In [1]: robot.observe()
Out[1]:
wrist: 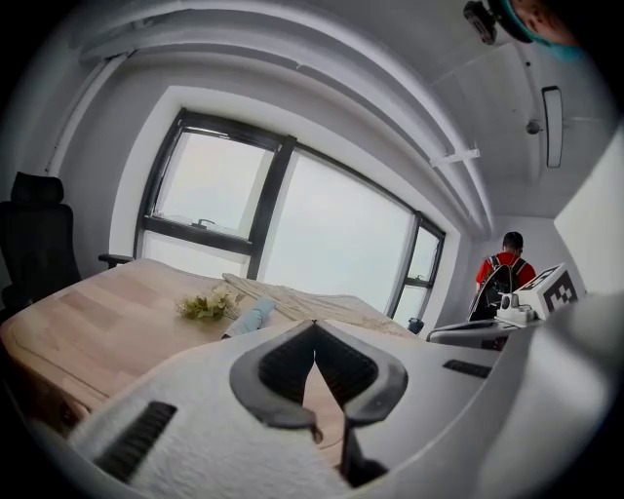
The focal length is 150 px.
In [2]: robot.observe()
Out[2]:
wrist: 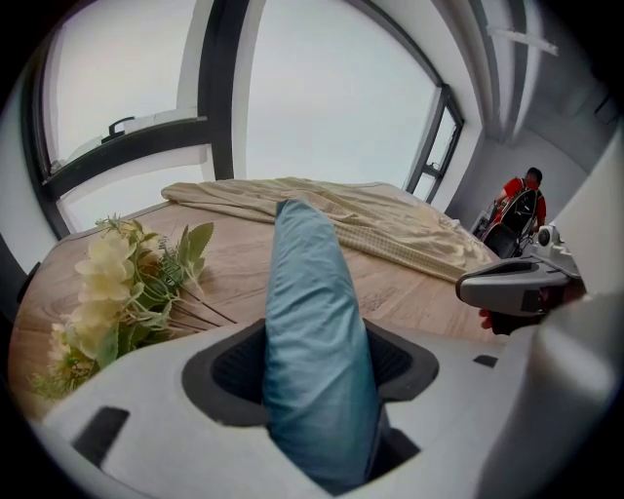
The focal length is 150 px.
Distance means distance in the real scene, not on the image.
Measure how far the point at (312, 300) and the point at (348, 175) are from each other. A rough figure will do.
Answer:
103 cm
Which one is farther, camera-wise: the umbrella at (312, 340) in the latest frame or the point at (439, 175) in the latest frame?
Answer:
The point at (439, 175) in the latest frame
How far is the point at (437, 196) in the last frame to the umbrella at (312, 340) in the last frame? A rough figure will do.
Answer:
265 cm
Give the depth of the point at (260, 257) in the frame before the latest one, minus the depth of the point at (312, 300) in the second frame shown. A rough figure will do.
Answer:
92 cm
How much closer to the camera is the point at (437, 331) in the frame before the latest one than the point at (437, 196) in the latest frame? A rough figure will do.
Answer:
162 cm
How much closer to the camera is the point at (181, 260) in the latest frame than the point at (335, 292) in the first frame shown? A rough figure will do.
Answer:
128 cm
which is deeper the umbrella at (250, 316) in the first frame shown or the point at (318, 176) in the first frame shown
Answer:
The point at (318, 176) in the first frame shown
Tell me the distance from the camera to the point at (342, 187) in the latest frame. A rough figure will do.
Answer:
43 cm
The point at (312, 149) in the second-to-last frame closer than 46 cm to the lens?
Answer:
No
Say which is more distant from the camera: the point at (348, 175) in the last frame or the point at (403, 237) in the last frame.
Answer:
The point at (348, 175) in the last frame
